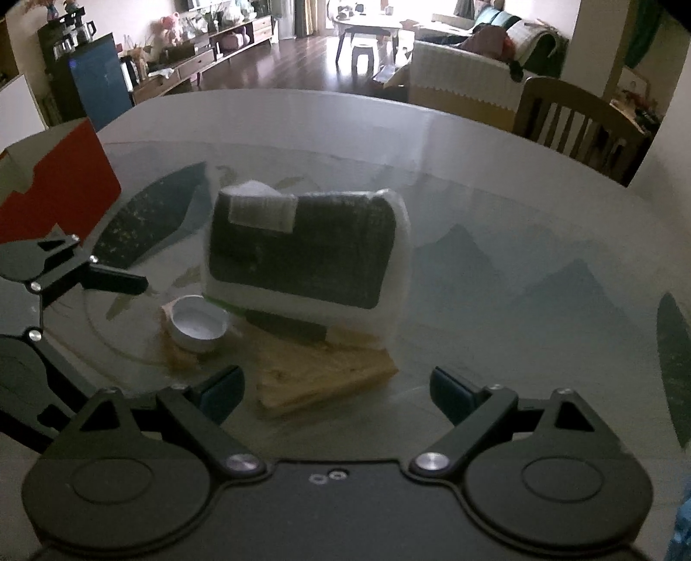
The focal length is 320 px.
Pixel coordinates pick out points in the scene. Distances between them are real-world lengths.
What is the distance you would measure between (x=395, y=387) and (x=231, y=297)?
0.11 meters

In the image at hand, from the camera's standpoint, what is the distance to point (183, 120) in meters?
0.40

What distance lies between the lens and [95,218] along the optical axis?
272 mm

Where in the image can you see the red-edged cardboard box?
(61, 181)

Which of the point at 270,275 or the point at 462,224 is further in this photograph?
the point at 462,224

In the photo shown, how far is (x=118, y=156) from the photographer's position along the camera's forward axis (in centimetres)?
35.6

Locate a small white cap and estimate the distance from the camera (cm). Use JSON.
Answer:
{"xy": [200, 324], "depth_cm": 18.8}

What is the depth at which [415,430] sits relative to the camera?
17.7cm

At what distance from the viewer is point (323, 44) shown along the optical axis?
9.916 feet

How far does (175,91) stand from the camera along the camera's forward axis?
217.3 centimetres

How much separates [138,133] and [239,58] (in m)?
3.51

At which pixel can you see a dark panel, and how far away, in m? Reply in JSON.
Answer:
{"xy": [307, 263], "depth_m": 0.158}

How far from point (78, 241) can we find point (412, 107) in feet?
1.43

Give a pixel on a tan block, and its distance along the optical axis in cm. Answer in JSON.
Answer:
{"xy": [320, 376], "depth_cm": 17.0}

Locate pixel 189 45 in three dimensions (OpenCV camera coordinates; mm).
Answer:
(-1296, -2189, 1922)

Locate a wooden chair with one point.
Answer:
(579, 125)

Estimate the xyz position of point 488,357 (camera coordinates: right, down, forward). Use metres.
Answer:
(0.101, 0.040, 0.202)

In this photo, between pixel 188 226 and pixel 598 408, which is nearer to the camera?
pixel 598 408

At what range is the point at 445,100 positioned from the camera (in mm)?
1405

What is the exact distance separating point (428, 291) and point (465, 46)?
1.85 metres

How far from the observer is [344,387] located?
0.17 m
